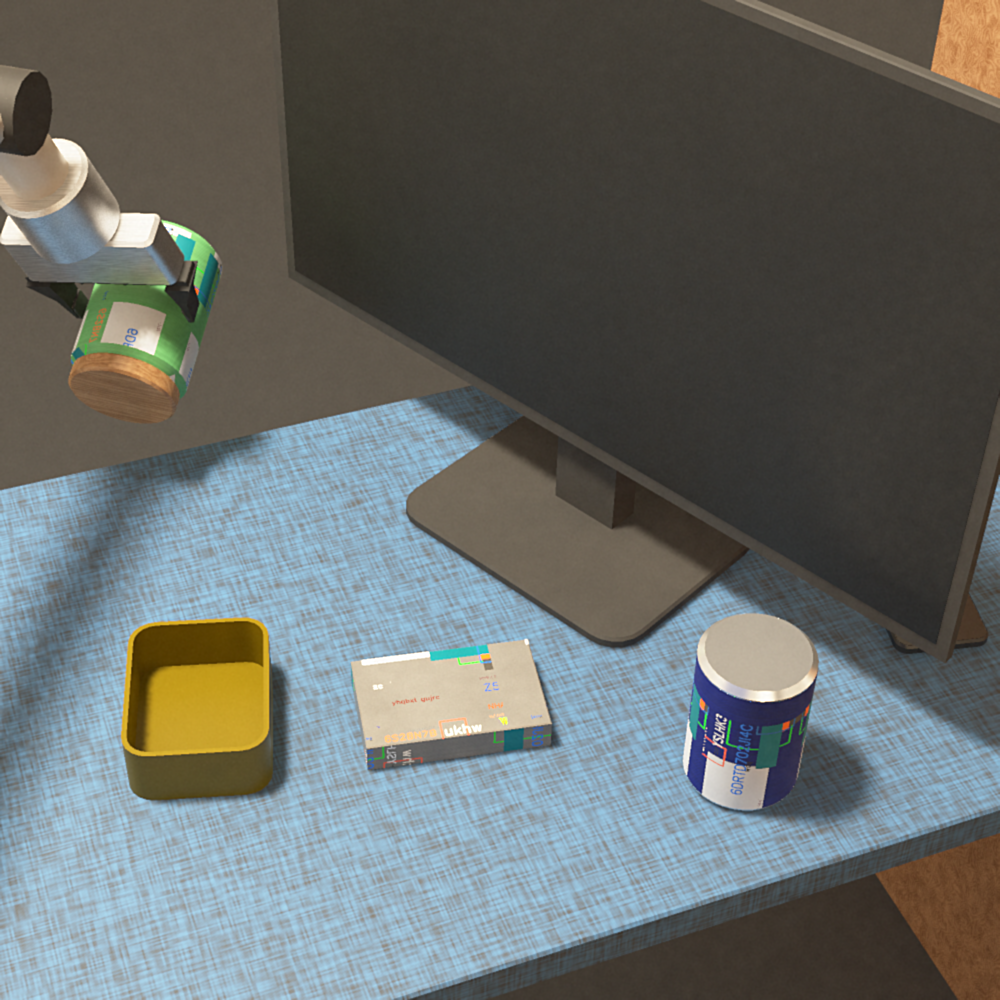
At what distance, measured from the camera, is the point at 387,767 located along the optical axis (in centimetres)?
119.7

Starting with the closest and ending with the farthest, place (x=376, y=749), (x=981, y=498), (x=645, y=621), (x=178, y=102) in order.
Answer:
(x=981, y=498), (x=376, y=749), (x=645, y=621), (x=178, y=102)

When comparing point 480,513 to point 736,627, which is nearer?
point 736,627

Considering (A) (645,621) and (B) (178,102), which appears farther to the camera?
(B) (178,102)

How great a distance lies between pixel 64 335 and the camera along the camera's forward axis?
258.8 centimetres

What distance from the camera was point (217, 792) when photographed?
1.174 metres

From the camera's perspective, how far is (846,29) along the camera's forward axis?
3313mm

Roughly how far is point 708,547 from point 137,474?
43.5cm

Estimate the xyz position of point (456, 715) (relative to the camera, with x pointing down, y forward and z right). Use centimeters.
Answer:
(14.0, 120.2, -2.8)

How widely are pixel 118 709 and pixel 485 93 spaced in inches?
18.59

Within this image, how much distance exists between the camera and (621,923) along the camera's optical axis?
1.110 metres

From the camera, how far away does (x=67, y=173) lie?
1218mm

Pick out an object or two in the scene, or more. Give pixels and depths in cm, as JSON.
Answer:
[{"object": "jar", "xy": [143, 341], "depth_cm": 132.2}, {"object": "monitor", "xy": [666, 289], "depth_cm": 117.7}]

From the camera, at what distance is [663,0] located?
106.2 centimetres

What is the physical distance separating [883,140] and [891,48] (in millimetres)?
2388

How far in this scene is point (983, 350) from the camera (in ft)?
3.365

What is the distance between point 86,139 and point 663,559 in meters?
1.927

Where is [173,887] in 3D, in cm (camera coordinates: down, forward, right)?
(23.5, 112.4, -19.8)
